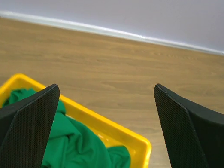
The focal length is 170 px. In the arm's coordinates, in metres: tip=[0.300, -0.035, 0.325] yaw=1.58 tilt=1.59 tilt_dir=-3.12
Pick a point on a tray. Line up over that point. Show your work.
Tray: pixel (128, 134)
Going straight down, the gripper lands at: (68, 155)
Error right in the picture ≈ 0.133 m
Error up in the picture ≈ 0.054 m
Picture right, in the arm's axes = (cos(yaw), sin(yaw)) = (cos(1.58), sin(1.58)) = (-0.009, 1.000)
Picture up, in the arm's axes = (-sin(yaw), cos(yaw)) = (-1.000, -0.009)
Move = error right × picture right + error up × picture up = 0.133 × (-0.009, 1.000) + 0.054 × (-1.000, -0.009) = (-0.055, 0.133) m
New position = tip + move = (0.300, -0.035) + (-0.055, 0.133) = (0.245, 0.098) m
Distance to move = √((-0.055)² + 0.133²) = 0.144 m
Lined up before the move (within 0.02 m)? 0.144 ≥ 0.02, so no
